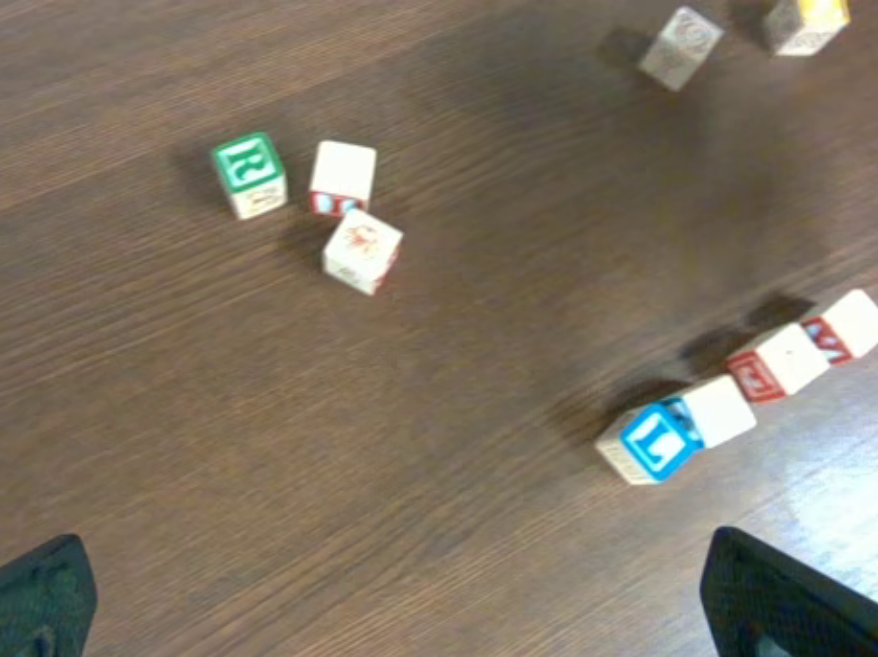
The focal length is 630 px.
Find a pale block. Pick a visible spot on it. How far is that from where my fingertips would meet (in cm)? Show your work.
Where the fingertips would meet: at (396, 566), depth ≈ 9.5 cm
Pale block: at (365, 246), depth ≈ 32.4 cm
Ahead = object depth - fingertip depth = 32.4 - 9.5 = 22.9 cm
Right of the fingertips ≈ -1.9 cm
Down from the fingertips ≈ -8.6 cm
Distance = √(ahead² + right² + down²) = √(22.9² + (-1.9)² + (-8.6)²) = 24.5 cm
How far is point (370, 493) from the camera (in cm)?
32.3
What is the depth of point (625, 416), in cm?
33.9
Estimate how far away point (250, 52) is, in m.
0.381
